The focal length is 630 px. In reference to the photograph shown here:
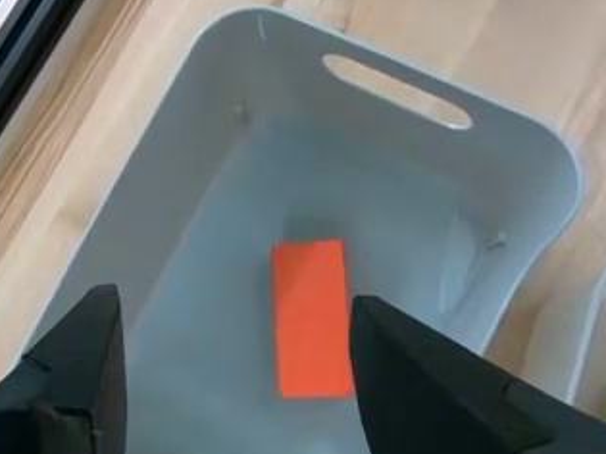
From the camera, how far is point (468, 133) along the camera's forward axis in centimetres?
23.5

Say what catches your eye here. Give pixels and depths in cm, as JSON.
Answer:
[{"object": "red bar", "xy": [312, 316], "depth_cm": 24.9}]

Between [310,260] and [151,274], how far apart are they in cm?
7.6

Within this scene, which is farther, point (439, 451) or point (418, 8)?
point (418, 8)

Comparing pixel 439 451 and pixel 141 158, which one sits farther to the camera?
pixel 141 158

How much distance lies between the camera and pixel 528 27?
29.3 cm

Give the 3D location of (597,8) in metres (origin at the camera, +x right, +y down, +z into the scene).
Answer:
(0.129, -0.097, 0.292)

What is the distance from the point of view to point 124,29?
30.8 centimetres

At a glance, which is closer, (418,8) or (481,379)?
(481,379)

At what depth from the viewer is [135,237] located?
0.247m

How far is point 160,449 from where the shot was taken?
27.4 centimetres

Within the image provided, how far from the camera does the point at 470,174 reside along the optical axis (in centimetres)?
26.3

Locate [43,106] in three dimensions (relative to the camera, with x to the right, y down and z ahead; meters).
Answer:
(-0.134, -0.062, 0.305)

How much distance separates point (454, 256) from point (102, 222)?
0.491ft

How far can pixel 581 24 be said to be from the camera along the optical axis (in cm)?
29.2

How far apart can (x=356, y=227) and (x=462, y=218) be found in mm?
45

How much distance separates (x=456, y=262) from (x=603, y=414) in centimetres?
7.9

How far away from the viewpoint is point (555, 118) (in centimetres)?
28.6
